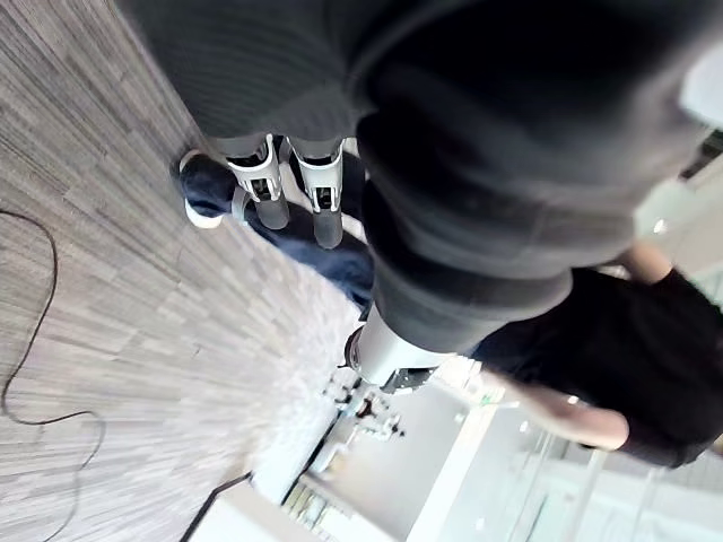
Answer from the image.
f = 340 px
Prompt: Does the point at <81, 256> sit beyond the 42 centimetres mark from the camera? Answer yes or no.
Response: yes

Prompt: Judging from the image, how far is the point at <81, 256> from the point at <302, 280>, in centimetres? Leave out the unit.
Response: 122.4

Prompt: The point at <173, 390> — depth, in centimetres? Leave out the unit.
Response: 140.2

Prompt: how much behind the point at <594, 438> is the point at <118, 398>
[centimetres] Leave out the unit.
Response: 34.5

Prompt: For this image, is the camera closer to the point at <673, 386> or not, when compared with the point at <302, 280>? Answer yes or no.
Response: yes

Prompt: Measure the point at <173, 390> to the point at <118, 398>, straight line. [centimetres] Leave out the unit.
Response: 27.0

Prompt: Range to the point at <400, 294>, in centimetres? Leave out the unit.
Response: 8.7

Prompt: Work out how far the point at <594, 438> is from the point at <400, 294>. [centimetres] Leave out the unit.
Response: 93.7

